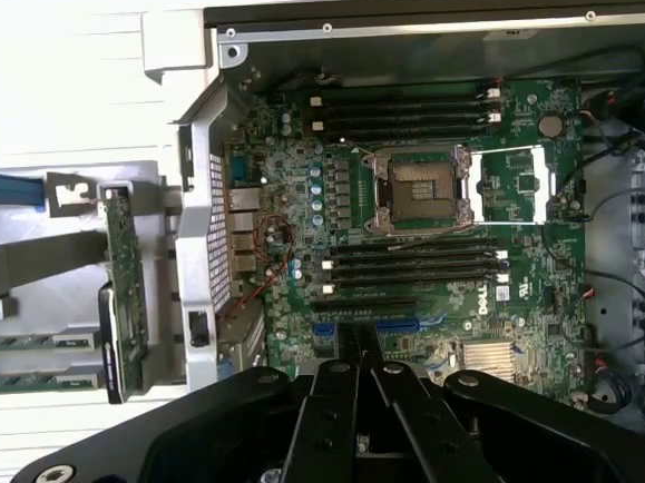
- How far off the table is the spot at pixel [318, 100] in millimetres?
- 35 millimetres
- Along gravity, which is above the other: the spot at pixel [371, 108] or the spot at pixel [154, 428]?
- the spot at pixel [154, 428]
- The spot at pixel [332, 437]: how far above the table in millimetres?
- 319 millimetres
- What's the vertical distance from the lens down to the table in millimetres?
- 396 millimetres
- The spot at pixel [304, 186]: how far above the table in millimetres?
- 18 millimetres
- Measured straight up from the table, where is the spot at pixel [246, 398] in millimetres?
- 303 millimetres
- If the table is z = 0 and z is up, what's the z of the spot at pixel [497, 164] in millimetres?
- 15 millimetres
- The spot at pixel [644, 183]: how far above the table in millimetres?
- 0 millimetres
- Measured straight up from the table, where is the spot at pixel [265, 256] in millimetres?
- 20 millimetres
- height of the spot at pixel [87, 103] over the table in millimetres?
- 0 millimetres
